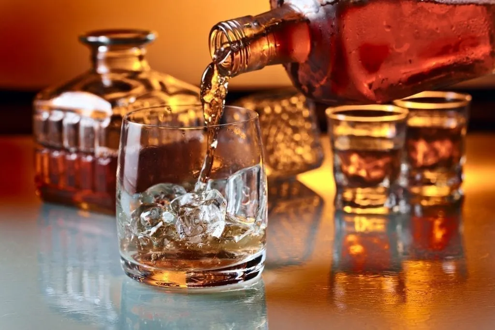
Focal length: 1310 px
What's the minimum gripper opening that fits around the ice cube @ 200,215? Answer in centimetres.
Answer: 2.9 centimetres
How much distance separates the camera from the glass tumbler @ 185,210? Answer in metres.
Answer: 0.716 metres
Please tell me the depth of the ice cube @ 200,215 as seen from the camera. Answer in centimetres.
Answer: 71.4 centimetres
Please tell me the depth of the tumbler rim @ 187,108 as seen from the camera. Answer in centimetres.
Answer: 80.1 centimetres
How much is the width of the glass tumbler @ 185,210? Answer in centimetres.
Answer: 8.2 centimetres
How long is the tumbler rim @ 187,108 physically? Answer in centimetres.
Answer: 7.7 centimetres
